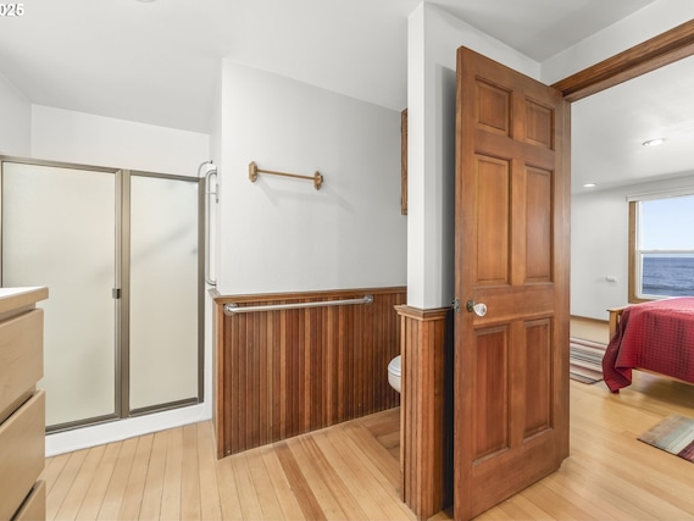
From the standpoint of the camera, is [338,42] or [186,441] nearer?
[338,42]

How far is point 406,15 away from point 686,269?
19.4ft

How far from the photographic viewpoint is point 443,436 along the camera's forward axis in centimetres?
147

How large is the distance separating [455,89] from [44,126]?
9.29 feet

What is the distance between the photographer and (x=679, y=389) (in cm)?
274

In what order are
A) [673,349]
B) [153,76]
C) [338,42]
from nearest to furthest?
[338,42] → [153,76] → [673,349]

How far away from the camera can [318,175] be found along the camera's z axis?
2.12 m

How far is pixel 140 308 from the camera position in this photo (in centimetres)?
240

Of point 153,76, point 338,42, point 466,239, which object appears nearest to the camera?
point 466,239

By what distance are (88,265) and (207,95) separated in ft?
4.64

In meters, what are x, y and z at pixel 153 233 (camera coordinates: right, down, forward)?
(-1.43, -0.20, 2.45)

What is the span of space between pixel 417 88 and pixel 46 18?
1778 millimetres

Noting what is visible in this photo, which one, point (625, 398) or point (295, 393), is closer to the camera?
point (295, 393)

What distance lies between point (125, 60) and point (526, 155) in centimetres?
225

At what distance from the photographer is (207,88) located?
2.19 meters

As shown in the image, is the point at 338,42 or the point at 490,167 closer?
the point at 490,167

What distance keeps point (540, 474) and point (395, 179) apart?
78.6 inches

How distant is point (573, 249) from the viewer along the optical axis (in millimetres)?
5928

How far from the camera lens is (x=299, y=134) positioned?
2.10 meters

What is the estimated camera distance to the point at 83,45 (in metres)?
1.76

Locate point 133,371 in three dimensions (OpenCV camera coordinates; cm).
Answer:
(-152, 80, 238)

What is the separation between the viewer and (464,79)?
4.34 feet

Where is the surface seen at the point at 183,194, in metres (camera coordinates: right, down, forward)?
(-1.26, -0.51, 2.55)
